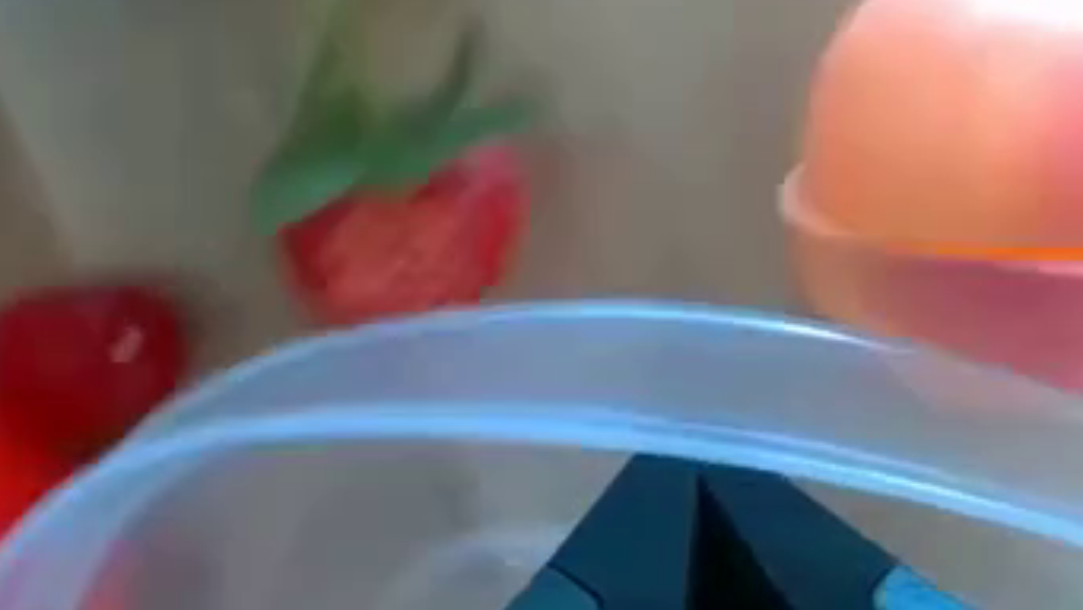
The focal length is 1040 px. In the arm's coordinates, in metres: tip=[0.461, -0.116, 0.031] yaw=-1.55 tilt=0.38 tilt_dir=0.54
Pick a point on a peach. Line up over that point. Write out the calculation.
Peach: pixel (1065, 189)
Spot straight below the gripper: (733, 430)
Error right in the picture ≈ 0.036 m
Error up in the picture ≈ 0.030 m
Picture right, in the arm's axes = (cos(yaw), sin(yaw)) = (cos(-1.55), sin(-1.55)) = (0.021, -1.000)
Picture up, in the arm's axes = (-sin(yaw), cos(yaw)) = (1.000, 0.021)
Move = error right · picture right + error up · picture up = 0.036 · (0.021, -1.000) + 0.030 · (1.000, 0.021) = (0.031, -0.035) m
Goal = tip + move = (0.461, -0.116) + (0.031, -0.035) = (0.492, -0.151) m
Length of the move = √(0.031² + (-0.035)²) = 0.047 m
Lined up before moving (within 0.02 m)? 0.047 ≥ 0.02, so no
